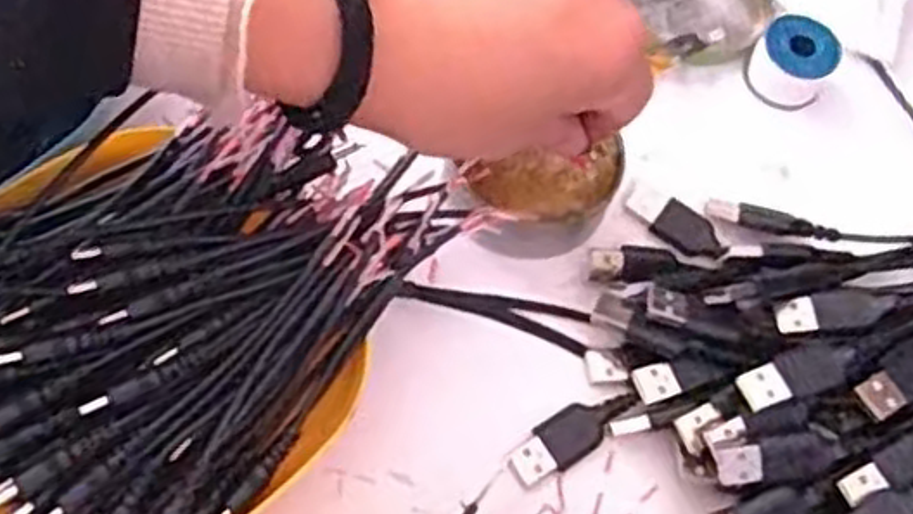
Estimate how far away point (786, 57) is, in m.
0.41
